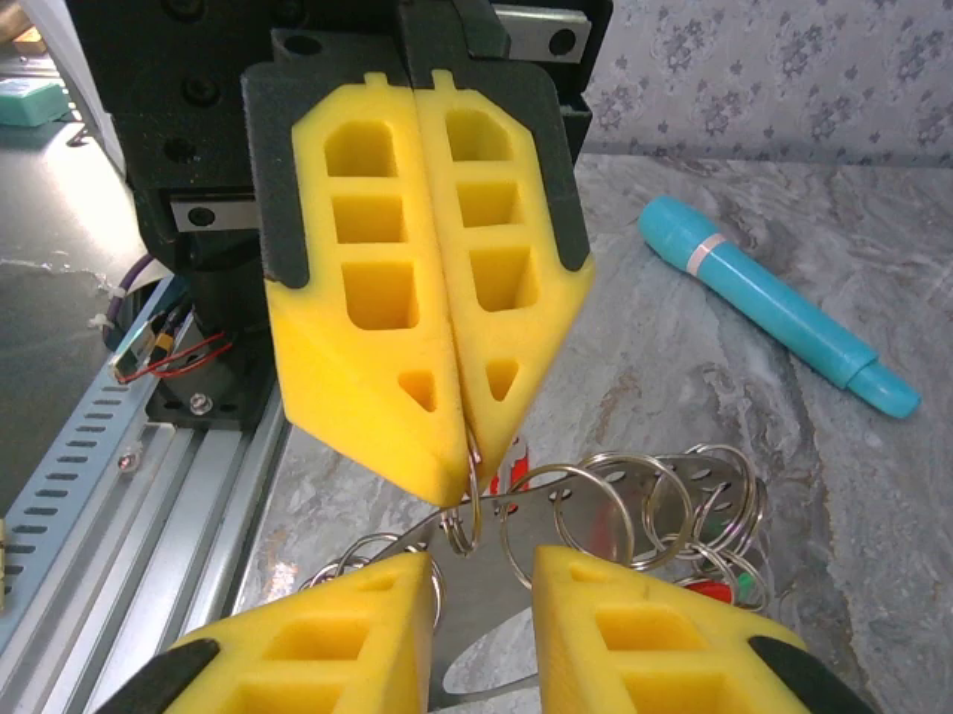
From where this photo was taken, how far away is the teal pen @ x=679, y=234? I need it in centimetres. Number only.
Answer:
45.0
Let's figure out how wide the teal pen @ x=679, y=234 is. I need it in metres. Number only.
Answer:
0.032
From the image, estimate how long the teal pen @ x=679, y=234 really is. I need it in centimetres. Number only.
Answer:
23.3
